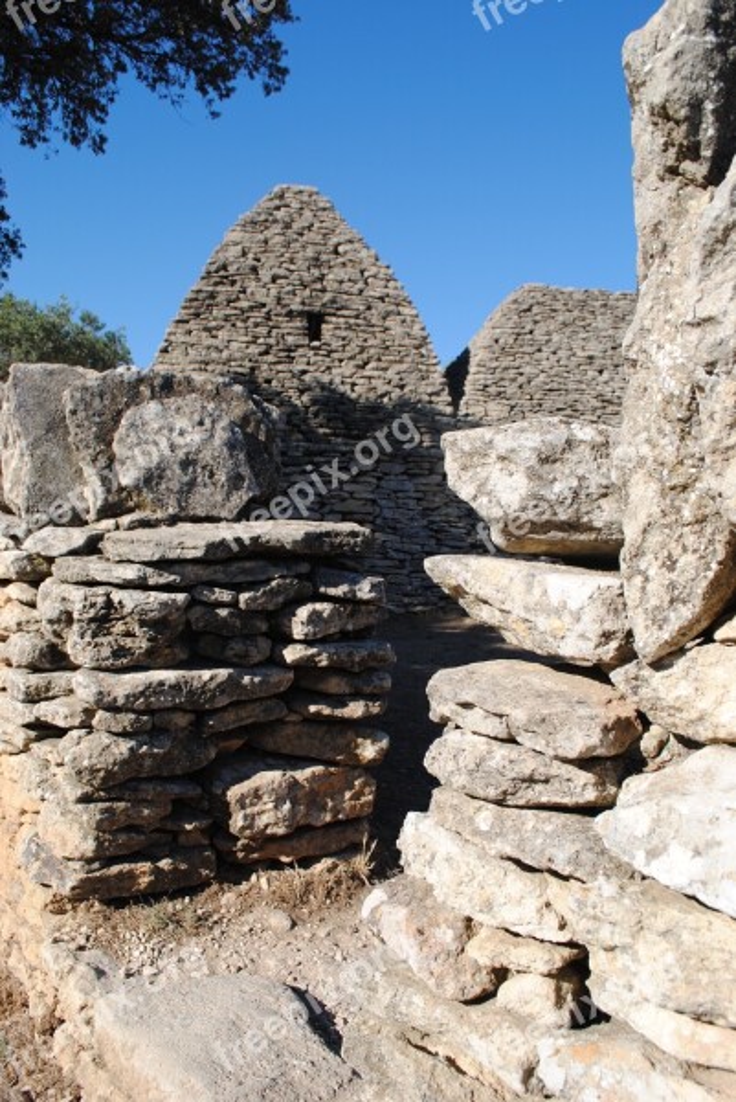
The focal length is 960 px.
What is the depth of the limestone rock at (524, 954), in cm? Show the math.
Edge pixels: (472, 934), (581, 959)
Real size ≈ 25.4 cm
Apparent size = √((581 - 472)² + (959 - 934)²) = 112 px
Distance = focal length × real size / apparent size = 960 × 25.4 / 112 = 217.7 cm
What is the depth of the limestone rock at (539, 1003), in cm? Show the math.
Edge pixels: (494, 1000), (581, 996)
Real size ≈ 19.2 cm
Apparent size = √((581 - 494)² + (1000 - 996)²) = 87 px
Distance = focal length × real size / apparent size = 960 × 19.2 / 87 = 211.9 cm
